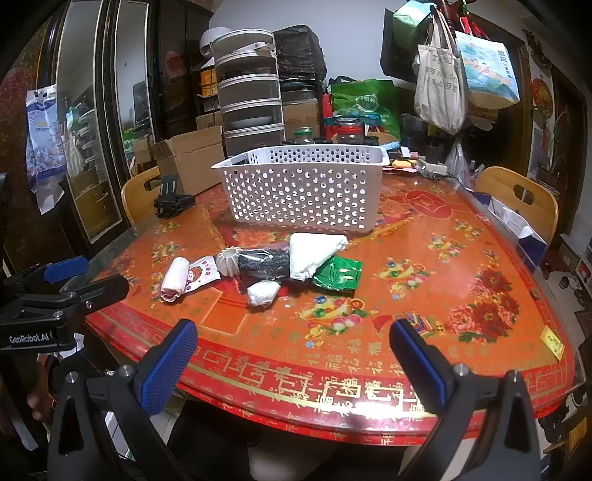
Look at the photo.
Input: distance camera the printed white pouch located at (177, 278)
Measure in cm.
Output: 27.8 centimeters
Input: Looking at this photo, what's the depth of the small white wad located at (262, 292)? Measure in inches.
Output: 9.8 inches
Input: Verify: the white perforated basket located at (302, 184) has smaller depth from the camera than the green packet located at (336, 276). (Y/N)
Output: N
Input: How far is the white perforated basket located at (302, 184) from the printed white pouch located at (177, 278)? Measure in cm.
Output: 22.5 centimeters
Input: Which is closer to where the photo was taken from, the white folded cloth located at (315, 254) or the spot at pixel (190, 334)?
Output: the spot at pixel (190, 334)
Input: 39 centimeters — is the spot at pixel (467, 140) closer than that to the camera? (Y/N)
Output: N
